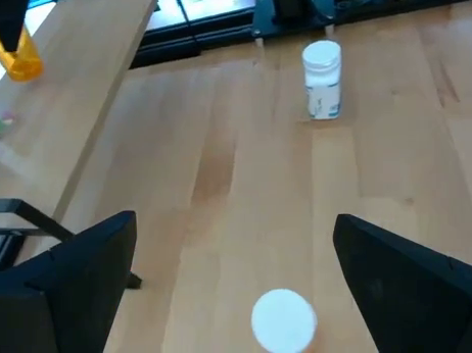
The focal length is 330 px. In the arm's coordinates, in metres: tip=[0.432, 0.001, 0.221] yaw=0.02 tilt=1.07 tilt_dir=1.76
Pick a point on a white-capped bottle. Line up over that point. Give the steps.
White-capped bottle: at (285, 319)
Where the gripper would land: (291, 344)
Gap right in the picture ≈ -0.002 m
Gap up in the picture ≈ 0.016 m
Picture right, in the arm's axes = (cos(yaw), sin(yaw)) = (cos(0.02), sin(0.02)) = (1.000, 0.020)
Picture up, in the arm's axes = (-sin(yaw), cos(yaw)) = (-0.020, 1.000)
Move = gap right × picture right + gap up × picture up = -0.002 × (1.000, 0.020) + 0.016 × (-0.020, 1.000) = (-0.002, 0.016) m
Goal = tip + move = (0.432, 0.001) + (-0.002, 0.016) = (0.430, 0.017) m
Length of the move = √((-0.002)² + 0.016²) = 0.016 m
Already lined up (within 0.02 m)? 0.016 < 0.02, so yes
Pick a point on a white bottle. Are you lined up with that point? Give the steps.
White bottle: at (322, 80)
Where the gripper would land: (291, 344)
Gap right in the picture ≈ 0.076 m
Gap up in the picture ≈ 0.259 m
Picture right, in the arm's axes = (cos(yaw), sin(yaw)) = (cos(0.02), sin(0.02)) = (1.000, 0.020)
Picture up, in the arm's axes = (-sin(yaw), cos(yaw)) = (-0.020, 1.000)
Move = gap right × picture right + gap up × picture up = 0.076 × (1.000, 0.020) + 0.259 × (-0.020, 1.000) = (0.071, 0.261) m
Goal = tip + move = (0.432, 0.001) + (0.071, 0.261) = (0.503, 0.262) m
Length of the move = √(0.071² + 0.261²) = 0.270 m
Lined up (within 0.02 m)? 0.270 ≥ 0.02, so no
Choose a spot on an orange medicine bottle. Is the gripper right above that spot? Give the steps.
Orange medicine bottle: at (22, 56)
Where the gripper would land: (291, 344)
Gap right in the picture ≈ -0.231 m
Gap up in the picture ≈ 0.272 m
Picture right, in the arm's axes = (cos(yaw), sin(yaw)) = (cos(0.02), sin(0.02)) = (1.000, 0.020)
Picture up, in the arm's axes = (-sin(yaw), cos(yaw)) = (-0.020, 1.000)
Move = gap right × picture right + gap up × picture up = -0.231 × (1.000, 0.020) + 0.272 × (-0.020, 1.000) = (-0.236, 0.267) m
Goal = tip + move = (0.432, 0.001) + (-0.236, 0.267) = (0.196, 0.268) m
Length of the move = √((-0.236)² + 0.267²) = 0.356 m
Lined up (within 0.02 m)? 0.356 ≥ 0.02, so no
